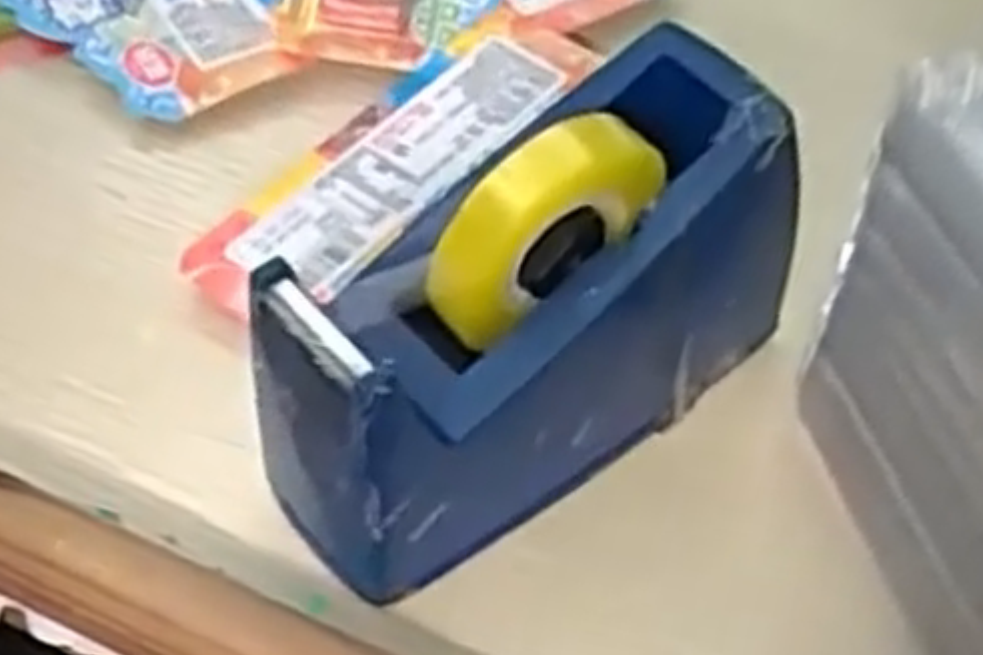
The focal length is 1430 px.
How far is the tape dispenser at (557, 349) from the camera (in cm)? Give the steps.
Edge pixels: (264, 474), (799, 148)
Actual span ~ 14.6 cm
Apparent span = sqrt((799 - 264)**2 + (474 - 148)**2) = 626 px
Depth = focal length * actual span / apparent span = 1430 * 14.6 / 626 = 33.4 cm
